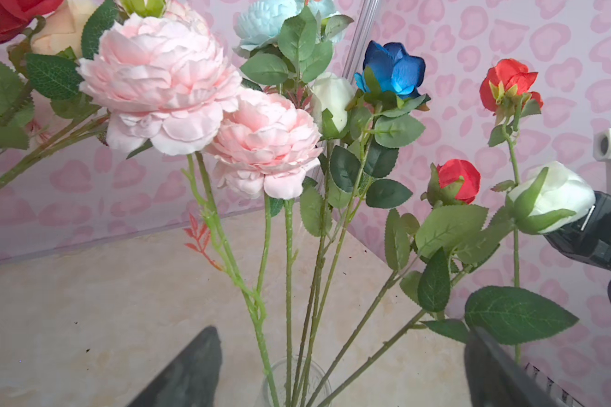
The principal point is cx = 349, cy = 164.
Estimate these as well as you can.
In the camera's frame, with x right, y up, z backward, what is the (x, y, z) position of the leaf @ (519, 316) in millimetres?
(125, -97, -216)

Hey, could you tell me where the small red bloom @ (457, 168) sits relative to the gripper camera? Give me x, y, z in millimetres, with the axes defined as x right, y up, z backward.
(139, -2, -364)

